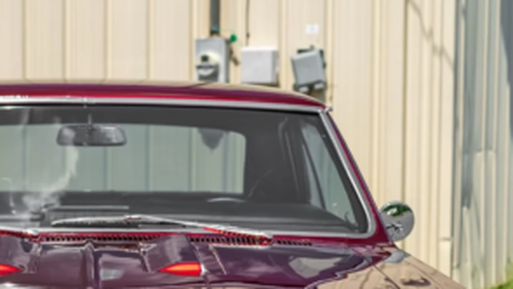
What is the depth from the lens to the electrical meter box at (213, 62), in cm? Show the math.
Opposite edges: (211, 36), (211, 82)
True span across the view ≈ 33.0 cm
Span in the image = 82 − 36 = 46 px
Focal length ≈ 1370 px
Distance from the camera = focal length × true span / span in the image = 1370 × 33.0 / 46 = 982.8 cm
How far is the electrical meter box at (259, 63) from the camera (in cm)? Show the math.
Opposite edges: (259, 46), (259, 84)
True span across the view ≈ 27.2 cm
Span in the image = 84 − 46 = 38 px
Distance from the camera = focal length × true span / span in the image = 1370 × 27.2 / 38 = 980.6 cm
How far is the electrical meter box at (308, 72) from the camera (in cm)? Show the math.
Opposite edges: (308, 48), (308, 93)
True span across the view ≈ 31.3 cm
Span in the image = 93 − 48 = 45 px
Distance from the camera = focal length × true span / span in the image = 1370 × 31.3 / 45 = 952.9 cm
